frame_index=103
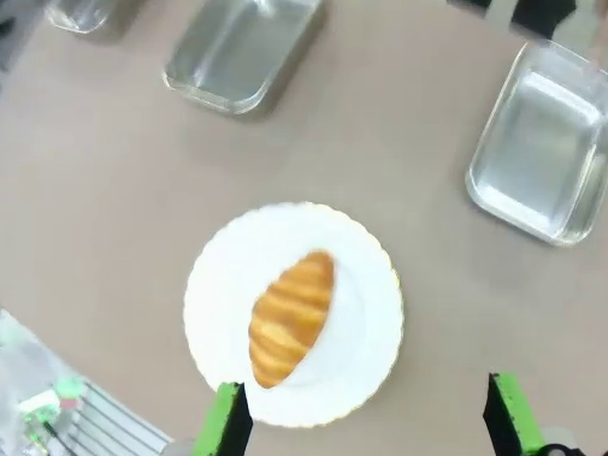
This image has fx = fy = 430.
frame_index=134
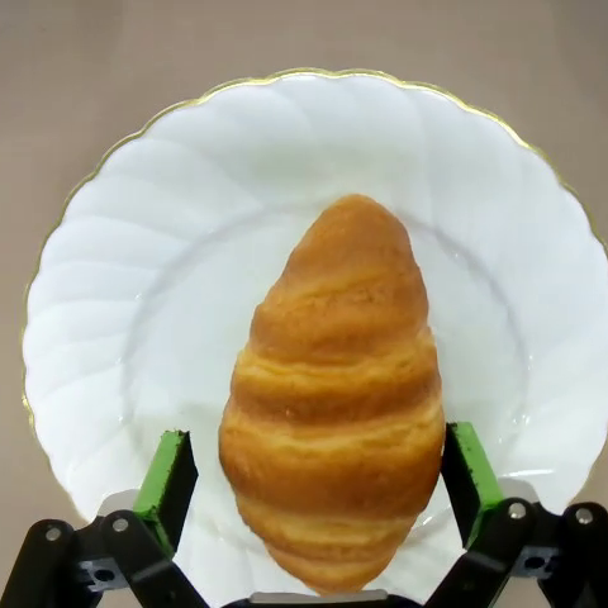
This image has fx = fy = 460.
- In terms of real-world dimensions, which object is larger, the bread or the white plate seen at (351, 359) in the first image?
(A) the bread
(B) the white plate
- (B) the white plate
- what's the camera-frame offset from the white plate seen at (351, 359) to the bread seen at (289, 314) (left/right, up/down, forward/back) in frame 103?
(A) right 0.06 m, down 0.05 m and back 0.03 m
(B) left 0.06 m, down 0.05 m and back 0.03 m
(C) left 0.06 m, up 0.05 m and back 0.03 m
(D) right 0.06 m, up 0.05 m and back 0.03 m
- (C) left 0.06 m, up 0.05 m and back 0.03 m
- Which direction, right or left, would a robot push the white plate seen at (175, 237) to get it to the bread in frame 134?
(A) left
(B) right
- (B) right
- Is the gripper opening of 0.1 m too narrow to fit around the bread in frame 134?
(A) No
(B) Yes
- (A) No
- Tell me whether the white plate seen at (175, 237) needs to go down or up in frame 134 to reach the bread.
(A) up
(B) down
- (B) down
